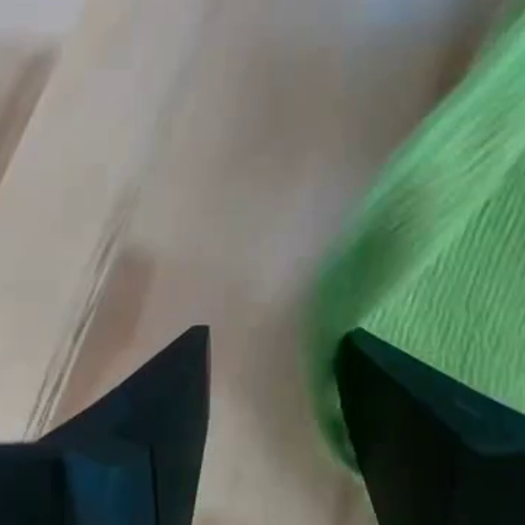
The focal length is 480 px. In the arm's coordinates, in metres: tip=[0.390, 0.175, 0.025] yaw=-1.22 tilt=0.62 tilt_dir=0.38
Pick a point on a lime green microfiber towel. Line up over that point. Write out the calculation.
Lime green microfiber towel: pixel (508, 267)
Spot straight below the gripper: (271, 353)
Error right in the picture ≈ 0.067 m
Error up in the picture ≈ 0.023 m
Picture right, in the arm's axes = (cos(yaw), sin(yaw)) = (cos(-1.22), sin(-1.22)) = (0.344, -0.939)
Picture up, in the arm's axes = (-sin(yaw), cos(yaw)) = (0.939, 0.344)
Move = error right × picture right + error up × picture up = 0.067 × (0.344, -0.939) + 0.023 × (0.939, 0.344) = (0.045, -0.055) m
Target = tip + move = (0.390, 0.175) + (0.045, -0.055) = (0.435, 0.120) m
Distance to move = √(0.045² + (-0.055)²) = 0.071 m
Lined up before the move (within 0.02 m)? 0.071 ≥ 0.02, so no
